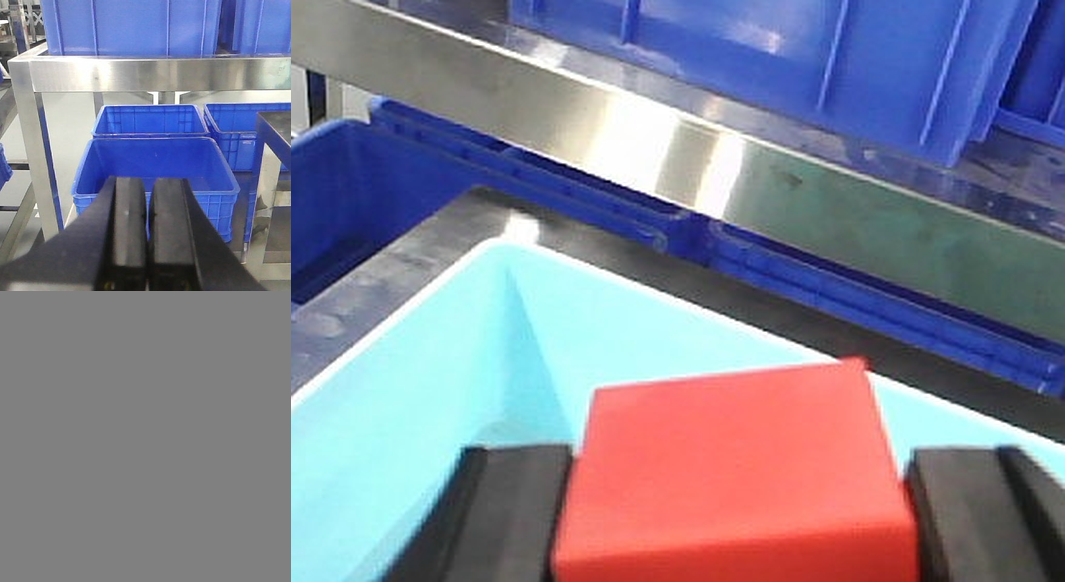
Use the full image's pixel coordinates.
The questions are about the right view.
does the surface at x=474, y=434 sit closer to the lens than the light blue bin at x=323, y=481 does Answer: Nope
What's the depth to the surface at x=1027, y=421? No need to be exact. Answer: 58cm
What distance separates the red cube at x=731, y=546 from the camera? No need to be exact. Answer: 9cm
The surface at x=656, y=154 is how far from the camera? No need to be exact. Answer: 60cm
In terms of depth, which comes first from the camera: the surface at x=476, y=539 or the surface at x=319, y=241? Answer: The surface at x=476, y=539
